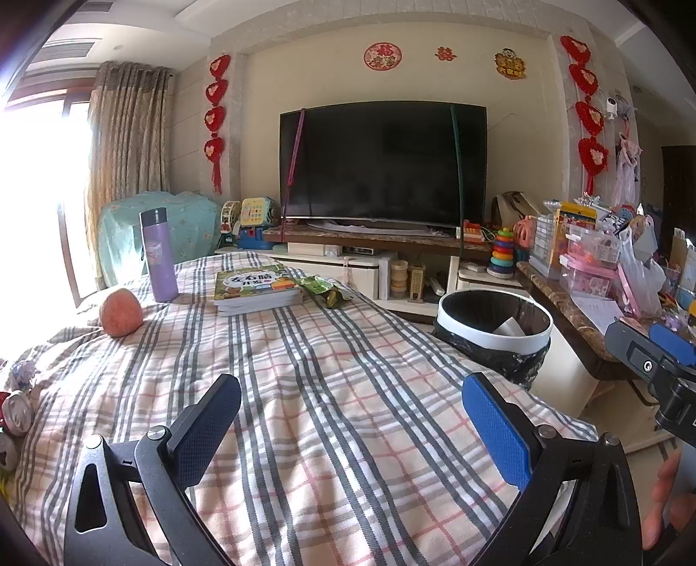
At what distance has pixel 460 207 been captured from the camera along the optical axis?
3.954 feet

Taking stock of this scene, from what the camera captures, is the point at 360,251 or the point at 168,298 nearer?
the point at 168,298

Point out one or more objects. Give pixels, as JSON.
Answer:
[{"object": "green wrapper", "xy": [326, 290]}, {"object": "checked cloth", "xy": [339, 392]}, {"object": "purple flask", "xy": [157, 257]}]

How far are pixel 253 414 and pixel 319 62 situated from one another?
209.2 cm

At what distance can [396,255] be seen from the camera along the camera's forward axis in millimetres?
1416

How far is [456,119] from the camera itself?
3.511ft

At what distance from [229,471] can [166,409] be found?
0.341ft

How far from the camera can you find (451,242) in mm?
1221

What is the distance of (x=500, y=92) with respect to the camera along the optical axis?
101.5 centimetres

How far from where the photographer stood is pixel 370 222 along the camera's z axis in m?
1.532

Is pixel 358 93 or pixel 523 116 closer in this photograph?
pixel 523 116

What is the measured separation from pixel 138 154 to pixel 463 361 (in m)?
2.669

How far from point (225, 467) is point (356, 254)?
1346 mm

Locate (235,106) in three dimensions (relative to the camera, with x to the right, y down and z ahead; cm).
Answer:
(-93.8, -152.0, 165.7)

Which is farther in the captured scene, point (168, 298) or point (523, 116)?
point (523, 116)

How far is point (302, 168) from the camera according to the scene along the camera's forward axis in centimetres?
155.8

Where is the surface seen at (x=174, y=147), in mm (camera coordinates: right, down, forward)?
(-1671, -1387, 1880)

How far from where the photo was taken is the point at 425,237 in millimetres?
1313
